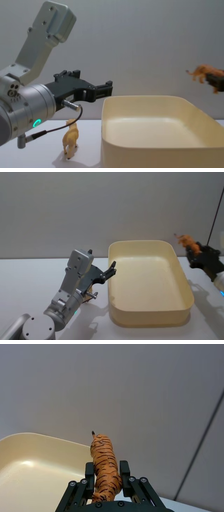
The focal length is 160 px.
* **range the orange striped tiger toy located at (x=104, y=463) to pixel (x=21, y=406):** 304 millimeters.
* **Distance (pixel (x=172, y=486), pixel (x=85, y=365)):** 326 millimeters.
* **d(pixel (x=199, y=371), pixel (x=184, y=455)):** 167 millimeters.
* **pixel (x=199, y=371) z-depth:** 285 millimeters.
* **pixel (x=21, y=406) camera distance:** 372 millimeters.
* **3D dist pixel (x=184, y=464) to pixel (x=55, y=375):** 328 millimeters.
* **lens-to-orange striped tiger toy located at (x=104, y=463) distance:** 164 millimeters.
